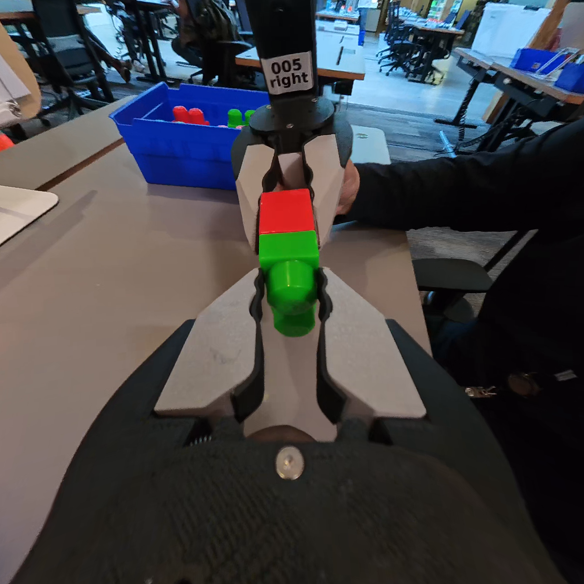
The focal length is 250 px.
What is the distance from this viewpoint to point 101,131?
554 millimetres

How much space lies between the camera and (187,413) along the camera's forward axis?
0.063m

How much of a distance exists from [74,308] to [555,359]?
52.1 cm

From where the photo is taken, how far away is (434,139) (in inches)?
114.26

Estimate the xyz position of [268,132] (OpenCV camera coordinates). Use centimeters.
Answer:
(-1.9, -13.0, 19.9)

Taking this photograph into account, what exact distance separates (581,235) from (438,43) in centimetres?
612.5

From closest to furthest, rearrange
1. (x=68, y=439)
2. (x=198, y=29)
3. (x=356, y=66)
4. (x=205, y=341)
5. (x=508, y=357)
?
(x=205, y=341) → (x=68, y=439) → (x=508, y=357) → (x=356, y=66) → (x=198, y=29)

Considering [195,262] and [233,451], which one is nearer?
[233,451]

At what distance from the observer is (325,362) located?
0.251ft

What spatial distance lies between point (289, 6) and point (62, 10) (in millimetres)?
3262

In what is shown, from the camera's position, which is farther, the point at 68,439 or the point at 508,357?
the point at 508,357

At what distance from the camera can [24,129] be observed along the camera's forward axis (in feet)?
7.268

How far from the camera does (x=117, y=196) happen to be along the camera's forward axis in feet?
1.306

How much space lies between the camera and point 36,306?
262 millimetres

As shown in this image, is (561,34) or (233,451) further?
(561,34)

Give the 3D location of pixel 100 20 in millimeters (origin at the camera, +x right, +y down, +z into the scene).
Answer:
(-2725, -3872, 3497)

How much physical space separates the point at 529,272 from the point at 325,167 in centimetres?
32.0

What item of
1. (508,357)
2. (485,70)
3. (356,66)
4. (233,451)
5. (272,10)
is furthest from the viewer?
(485,70)

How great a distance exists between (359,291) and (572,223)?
0.253 metres

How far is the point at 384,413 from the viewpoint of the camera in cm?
6.3

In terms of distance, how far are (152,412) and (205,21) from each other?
8.355ft

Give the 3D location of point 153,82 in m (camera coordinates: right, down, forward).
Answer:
(-1.972, -2.992, 3.496)

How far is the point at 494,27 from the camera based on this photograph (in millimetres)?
2419
